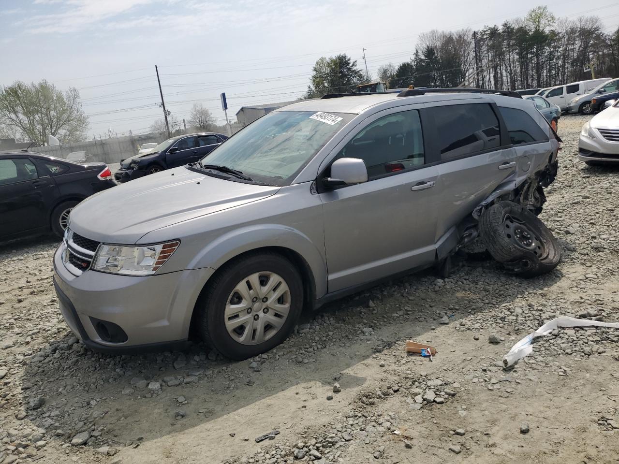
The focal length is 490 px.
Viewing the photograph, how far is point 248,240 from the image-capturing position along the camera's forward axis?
3.34m

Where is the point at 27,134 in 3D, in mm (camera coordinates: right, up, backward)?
(-31931, 11027, -55656)

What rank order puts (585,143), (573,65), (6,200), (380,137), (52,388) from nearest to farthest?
1. (52,388)
2. (380,137)
3. (6,200)
4. (585,143)
5. (573,65)

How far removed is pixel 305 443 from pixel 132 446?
99cm

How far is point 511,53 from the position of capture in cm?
6088

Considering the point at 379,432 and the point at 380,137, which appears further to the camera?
the point at 380,137

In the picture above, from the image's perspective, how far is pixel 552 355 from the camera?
3.40 m

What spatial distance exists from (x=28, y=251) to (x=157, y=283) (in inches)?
218

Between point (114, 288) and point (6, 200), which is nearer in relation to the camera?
point (114, 288)

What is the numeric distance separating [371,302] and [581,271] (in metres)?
2.16

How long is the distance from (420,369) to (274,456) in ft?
4.06

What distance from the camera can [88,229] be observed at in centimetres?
342

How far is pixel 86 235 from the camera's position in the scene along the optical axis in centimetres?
338

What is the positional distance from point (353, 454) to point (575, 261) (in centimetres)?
367

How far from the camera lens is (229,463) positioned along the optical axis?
2576 mm

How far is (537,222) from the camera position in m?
5.05

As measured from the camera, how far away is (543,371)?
10.6 ft

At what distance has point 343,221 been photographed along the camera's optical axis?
3836mm

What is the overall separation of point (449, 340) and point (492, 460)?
1332mm

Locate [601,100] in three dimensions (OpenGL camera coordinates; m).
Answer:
(14.86, 6.70, -25.00)

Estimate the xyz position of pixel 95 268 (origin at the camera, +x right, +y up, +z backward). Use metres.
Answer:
(-1.41, -0.24, -3.23)

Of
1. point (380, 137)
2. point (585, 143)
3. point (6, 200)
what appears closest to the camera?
point (380, 137)

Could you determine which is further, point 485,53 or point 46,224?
point 485,53
